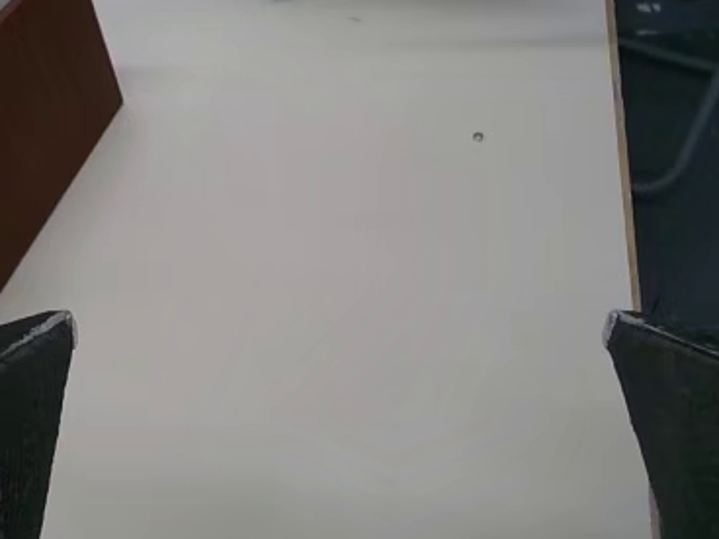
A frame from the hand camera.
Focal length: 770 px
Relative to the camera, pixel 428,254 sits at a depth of 0.176 m.
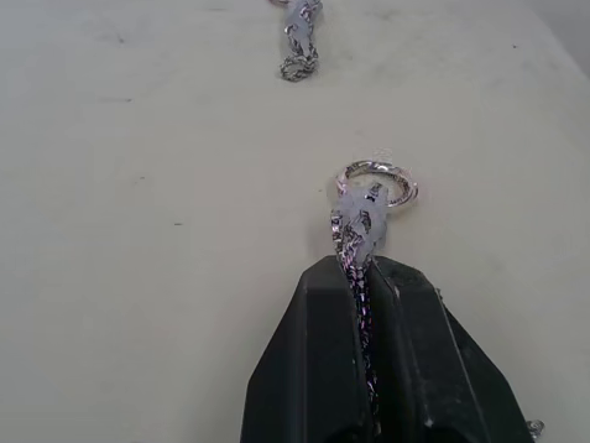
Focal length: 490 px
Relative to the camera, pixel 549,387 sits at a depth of 0.095 m.
